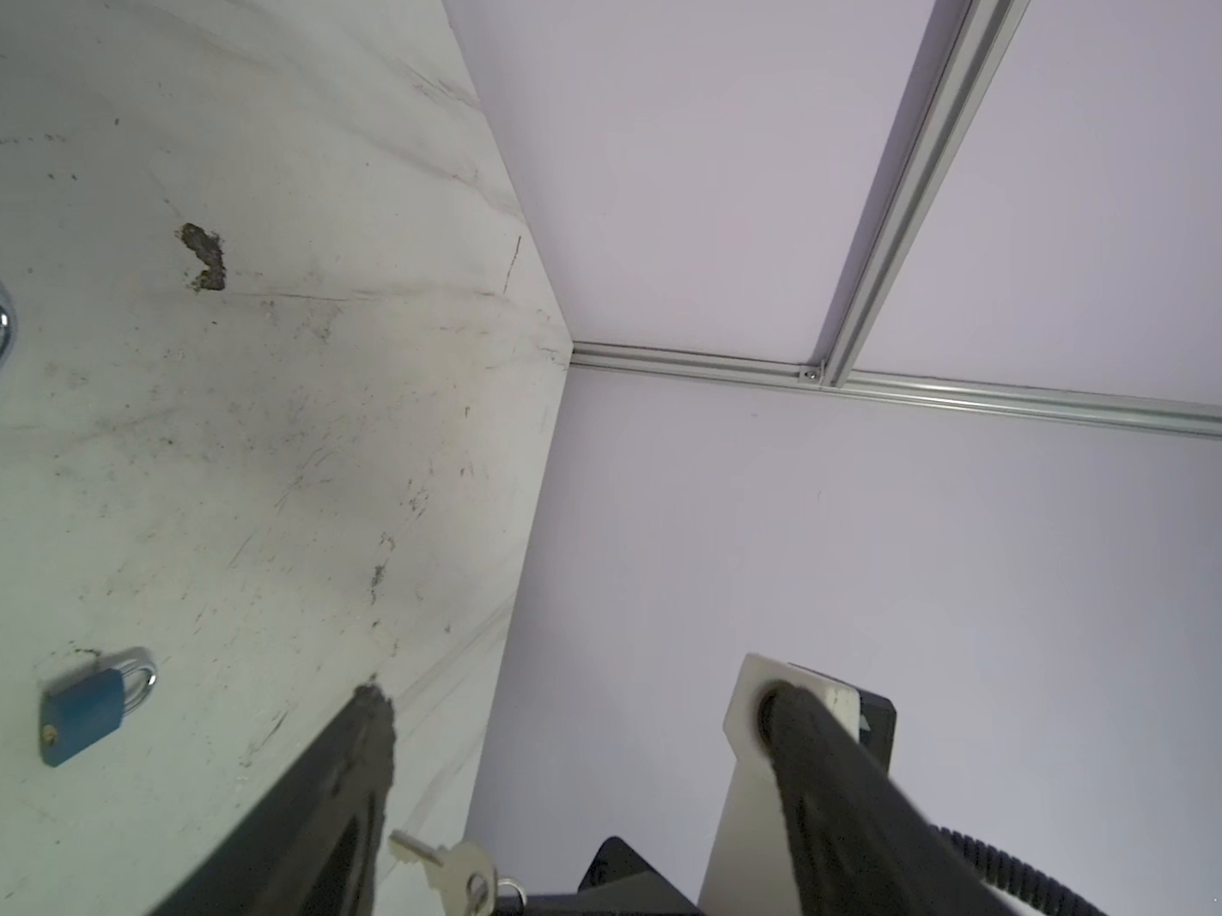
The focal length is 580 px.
What width must the gripper clear to close on the small blue padlock in centimetres? No need to be exact. Reply in plain English.
Probably around 3 cm.
depth of the small blue padlock
Report lengths in centimetres. No need to be exact. Reply in plain English.
23 cm from the camera.
